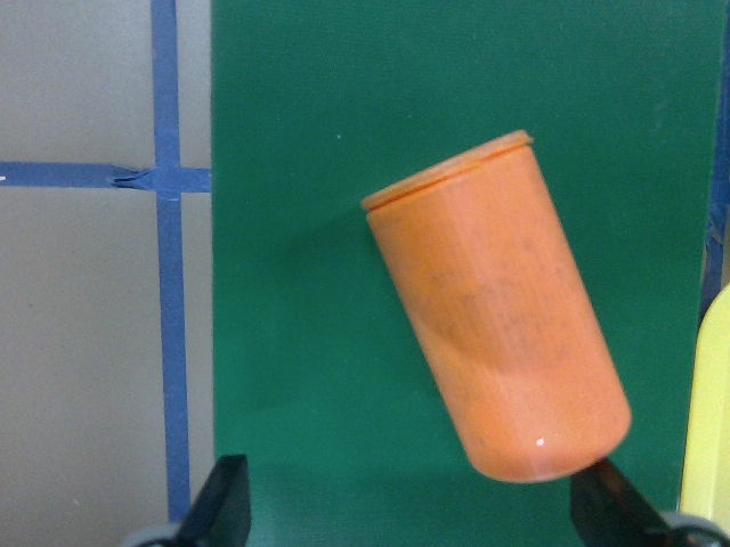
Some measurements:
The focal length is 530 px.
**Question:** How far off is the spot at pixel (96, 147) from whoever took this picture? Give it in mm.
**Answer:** 216 mm

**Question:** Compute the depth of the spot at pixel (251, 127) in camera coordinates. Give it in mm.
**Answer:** 152 mm

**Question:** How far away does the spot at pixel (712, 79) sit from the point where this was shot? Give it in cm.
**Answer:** 16 cm

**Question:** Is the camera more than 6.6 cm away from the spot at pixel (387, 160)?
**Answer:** yes

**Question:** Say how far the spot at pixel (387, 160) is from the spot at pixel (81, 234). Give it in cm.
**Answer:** 14 cm

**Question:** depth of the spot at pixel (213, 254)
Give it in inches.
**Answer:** 6 in

